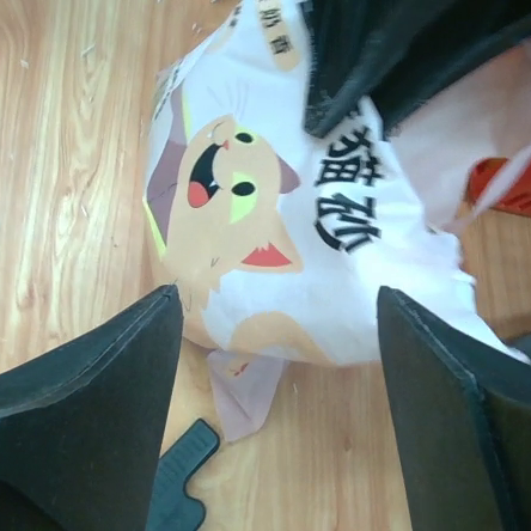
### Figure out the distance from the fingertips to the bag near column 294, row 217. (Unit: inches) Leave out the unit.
2.5

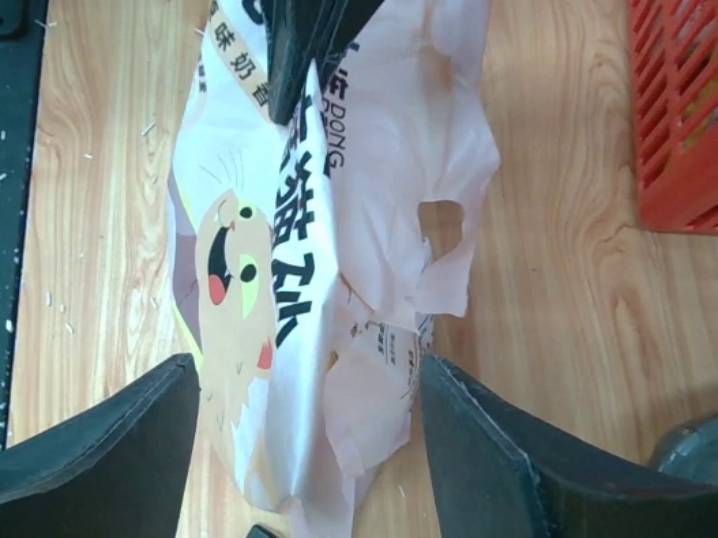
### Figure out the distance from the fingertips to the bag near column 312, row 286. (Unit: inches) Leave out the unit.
1.0

